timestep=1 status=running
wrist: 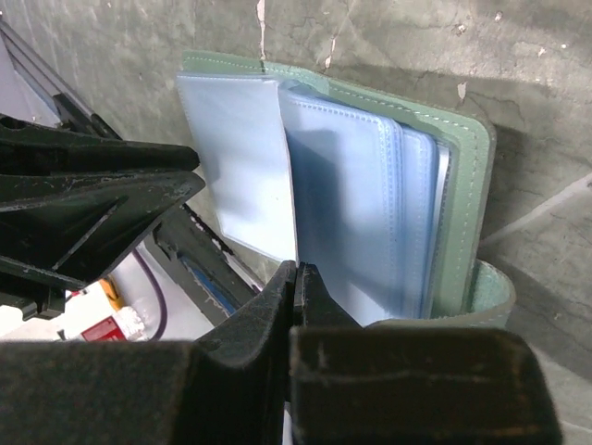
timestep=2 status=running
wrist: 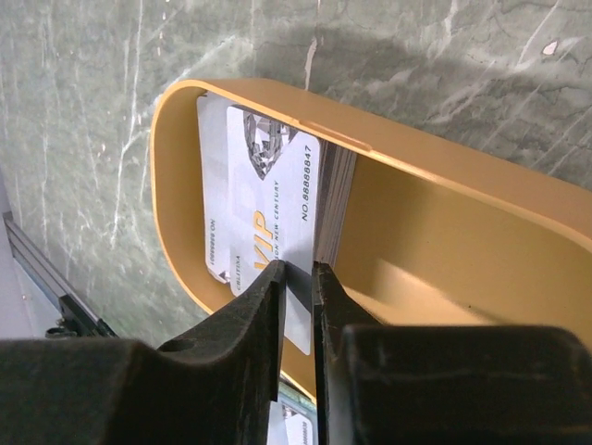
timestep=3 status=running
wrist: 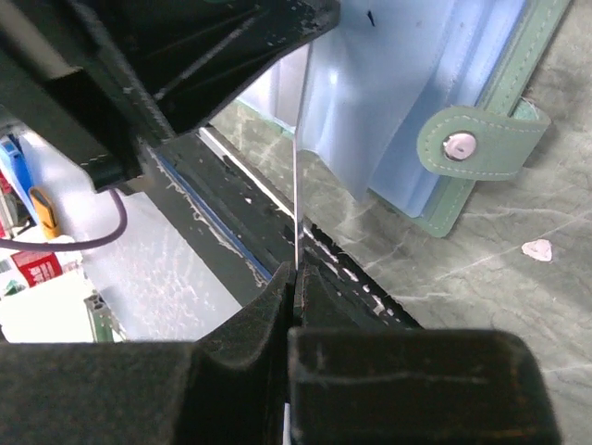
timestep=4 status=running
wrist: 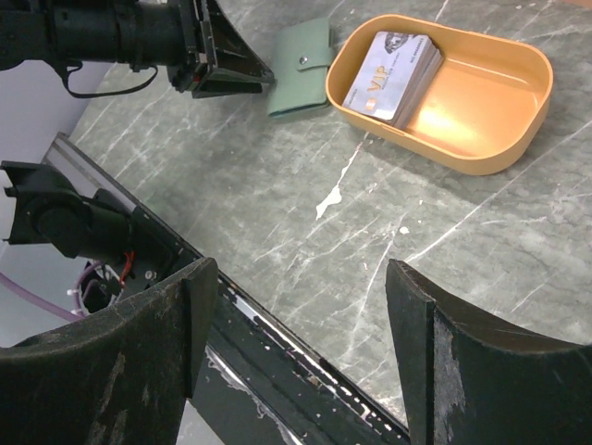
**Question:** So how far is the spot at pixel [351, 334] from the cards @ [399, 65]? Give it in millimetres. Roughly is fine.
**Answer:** 245 millimeters

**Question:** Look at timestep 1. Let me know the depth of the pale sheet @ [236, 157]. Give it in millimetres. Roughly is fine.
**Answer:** 185 millimeters

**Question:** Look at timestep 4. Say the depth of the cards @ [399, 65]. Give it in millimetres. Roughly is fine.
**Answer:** 360 millimeters

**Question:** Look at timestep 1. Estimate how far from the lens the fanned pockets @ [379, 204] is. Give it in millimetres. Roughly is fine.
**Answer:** 124 millimeters

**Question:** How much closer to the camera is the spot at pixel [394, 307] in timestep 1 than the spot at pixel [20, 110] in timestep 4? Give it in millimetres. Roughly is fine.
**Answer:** 503 millimeters

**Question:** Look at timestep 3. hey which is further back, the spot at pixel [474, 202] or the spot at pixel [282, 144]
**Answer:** the spot at pixel [282, 144]

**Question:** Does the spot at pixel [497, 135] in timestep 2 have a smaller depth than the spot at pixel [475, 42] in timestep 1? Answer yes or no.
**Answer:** no

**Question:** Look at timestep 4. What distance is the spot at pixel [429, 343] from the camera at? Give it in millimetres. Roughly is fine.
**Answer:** 92 millimeters

